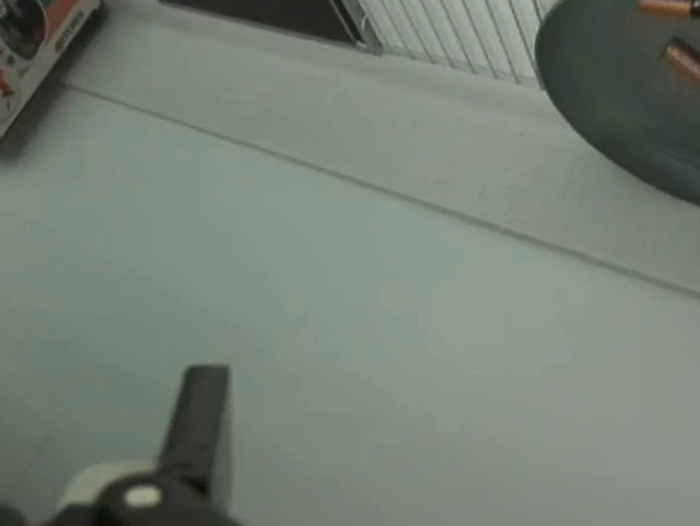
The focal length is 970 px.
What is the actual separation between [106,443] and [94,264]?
20.6cm

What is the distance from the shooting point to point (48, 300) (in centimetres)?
102.9

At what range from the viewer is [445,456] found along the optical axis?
0.779 metres

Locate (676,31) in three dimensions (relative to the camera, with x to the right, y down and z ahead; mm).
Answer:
(207, -147, 632)

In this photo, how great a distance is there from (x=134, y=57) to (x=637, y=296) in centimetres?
65.7

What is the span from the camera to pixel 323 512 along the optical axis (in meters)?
0.800

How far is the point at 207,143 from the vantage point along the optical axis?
1.030 metres

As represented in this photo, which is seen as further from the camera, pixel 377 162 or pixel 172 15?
pixel 172 15

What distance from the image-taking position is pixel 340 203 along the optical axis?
924mm

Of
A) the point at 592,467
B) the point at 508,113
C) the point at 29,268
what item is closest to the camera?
the point at 592,467

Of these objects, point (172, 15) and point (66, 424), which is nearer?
point (66, 424)

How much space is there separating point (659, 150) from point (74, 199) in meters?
0.641

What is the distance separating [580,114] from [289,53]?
374mm

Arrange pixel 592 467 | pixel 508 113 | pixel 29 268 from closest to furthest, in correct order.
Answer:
pixel 592 467, pixel 508 113, pixel 29 268

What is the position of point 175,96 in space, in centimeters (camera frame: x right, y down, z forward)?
(-19.6, -18.7, 108.0)

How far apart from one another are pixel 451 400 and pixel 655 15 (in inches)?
13.25

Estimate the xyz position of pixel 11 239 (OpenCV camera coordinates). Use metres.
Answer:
(-0.389, -0.027, 1.095)

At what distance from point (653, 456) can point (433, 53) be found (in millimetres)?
381

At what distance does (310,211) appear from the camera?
93.6 centimetres

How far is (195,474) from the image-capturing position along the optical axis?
124 mm

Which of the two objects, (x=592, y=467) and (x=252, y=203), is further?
(x=252, y=203)

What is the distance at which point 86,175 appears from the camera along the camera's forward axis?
1.088m

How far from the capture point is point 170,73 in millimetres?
1096
